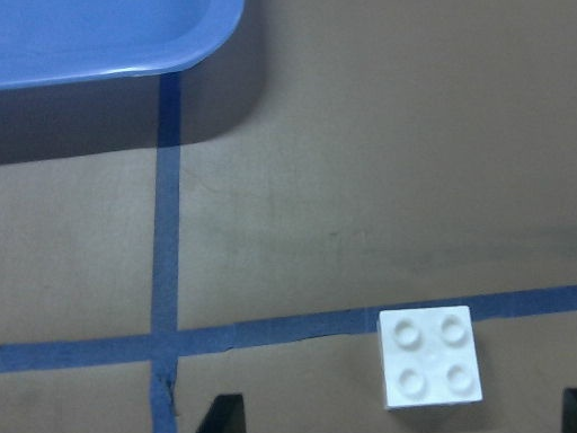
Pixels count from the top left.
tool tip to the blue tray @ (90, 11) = 23 centimetres
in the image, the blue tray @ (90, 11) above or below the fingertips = above
